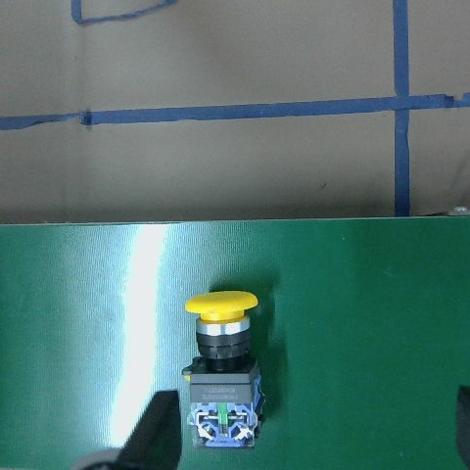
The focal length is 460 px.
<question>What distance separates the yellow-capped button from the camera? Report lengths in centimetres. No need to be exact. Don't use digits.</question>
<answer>Twenty-three centimetres.</answer>
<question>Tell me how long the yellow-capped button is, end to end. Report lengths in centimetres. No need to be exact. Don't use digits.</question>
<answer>Four centimetres.</answer>
